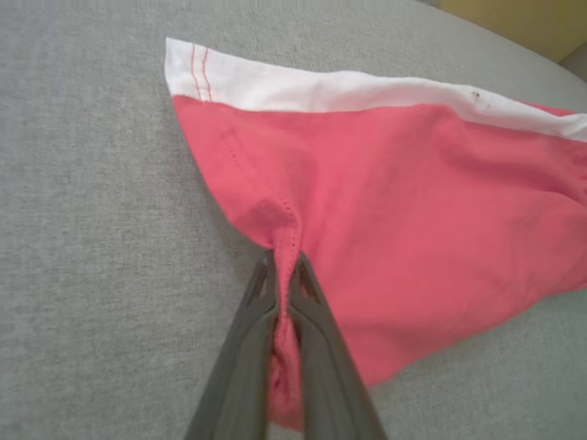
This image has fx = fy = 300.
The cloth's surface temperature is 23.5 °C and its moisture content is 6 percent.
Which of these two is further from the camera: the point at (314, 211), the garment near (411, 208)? the garment near (411, 208)
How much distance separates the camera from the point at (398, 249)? roughly 5.6 in
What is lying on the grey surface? A pinkish-red cloth with a white band is lying on the grey surface.
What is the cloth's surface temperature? The cloth's surface temperature is 23.5 °C.
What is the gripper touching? The edge of some cloth
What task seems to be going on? The gripper seems to be handling a piece of fabric, perhaps to fold or spread it.
